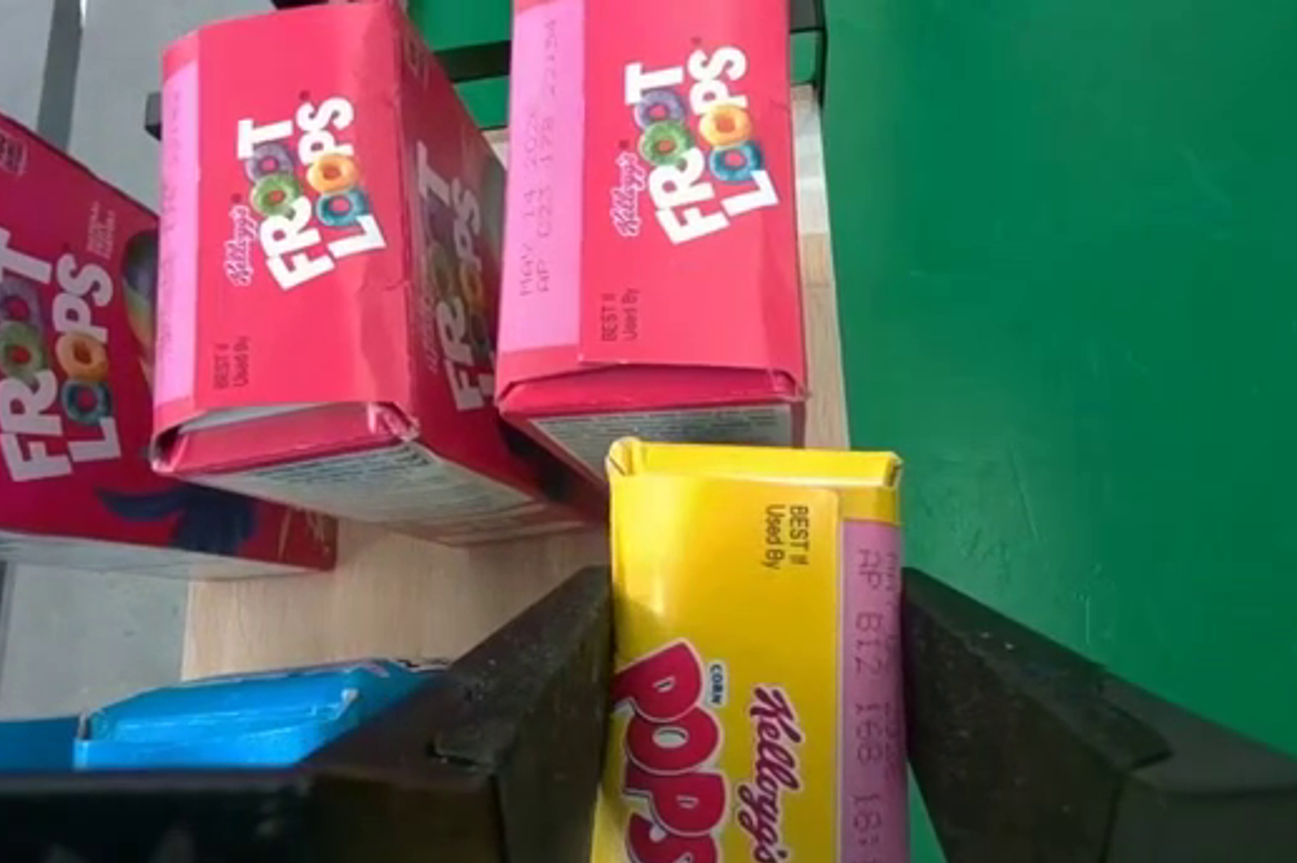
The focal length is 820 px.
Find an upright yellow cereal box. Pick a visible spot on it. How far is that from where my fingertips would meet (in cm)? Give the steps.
Where the fingertips would meet: at (752, 601), depth ≈ 11.0 cm
Upright yellow cereal box: at (743, 678), depth ≈ 9.3 cm
Ahead = object depth − fingertip depth = 9.3 − 11.0 = -1.7 cm
Right of the fingertips ≈ -0.2 cm
Down from the fingertips ≈ 0.6 cm
Distance = √(ahead² + right² + down²) = √((-1.7)² + (-0.2)² + 0.6²) = 1.8 cm
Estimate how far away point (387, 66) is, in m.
0.123
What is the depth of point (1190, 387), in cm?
35.3
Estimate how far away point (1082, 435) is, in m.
0.356
